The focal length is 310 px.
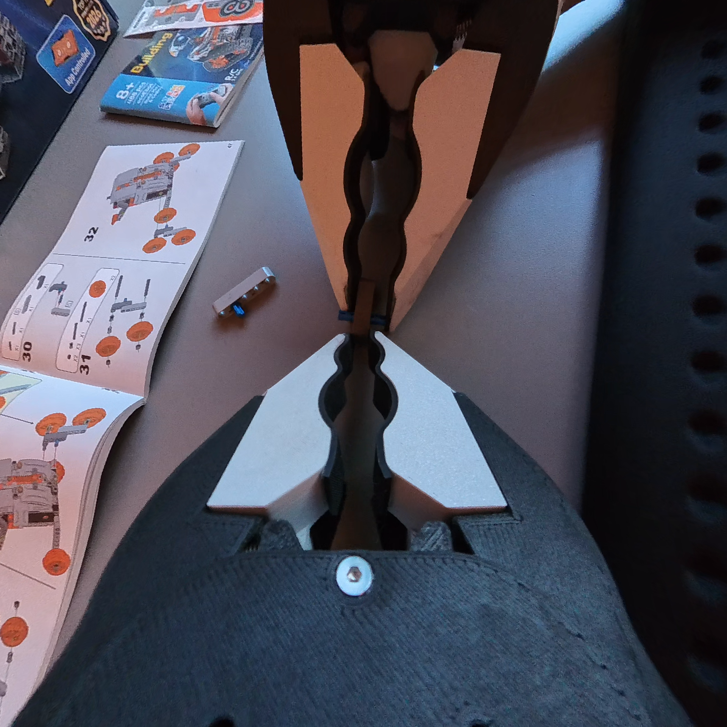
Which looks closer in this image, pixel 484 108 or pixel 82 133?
pixel 484 108

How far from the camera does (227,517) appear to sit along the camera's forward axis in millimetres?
63

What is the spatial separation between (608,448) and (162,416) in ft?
0.682

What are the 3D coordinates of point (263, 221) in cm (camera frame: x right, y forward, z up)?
(-6.2, 19.0, 8.9)

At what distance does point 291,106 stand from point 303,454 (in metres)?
0.124

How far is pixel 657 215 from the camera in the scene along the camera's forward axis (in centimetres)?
12.5

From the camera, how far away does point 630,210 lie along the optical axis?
134 millimetres

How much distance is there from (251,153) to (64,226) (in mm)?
153

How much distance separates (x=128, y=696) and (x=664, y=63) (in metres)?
0.272

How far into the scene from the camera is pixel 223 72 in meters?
0.234

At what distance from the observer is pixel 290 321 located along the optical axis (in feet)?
0.548

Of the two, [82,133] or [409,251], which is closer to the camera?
[409,251]

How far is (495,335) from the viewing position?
0.143m

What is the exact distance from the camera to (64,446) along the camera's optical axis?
0.153 meters

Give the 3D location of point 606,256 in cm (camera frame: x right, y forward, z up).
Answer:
(11.2, 14.0, 4.9)

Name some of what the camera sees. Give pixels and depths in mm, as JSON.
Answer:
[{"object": "blue booklet", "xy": [181, 78], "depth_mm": 241}, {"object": "grey-brown table", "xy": [519, 314], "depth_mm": 143}, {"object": "open instruction booklet", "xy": [118, 275], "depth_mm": 196}, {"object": "dark box", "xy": [51, 78], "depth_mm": 252}, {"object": "light grey beam", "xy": [244, 293], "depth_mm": 170}, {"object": "blue pin", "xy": [343, 315], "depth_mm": 151}]

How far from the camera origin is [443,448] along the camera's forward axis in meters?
0.077

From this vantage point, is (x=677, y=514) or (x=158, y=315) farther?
(x=158, y=315)
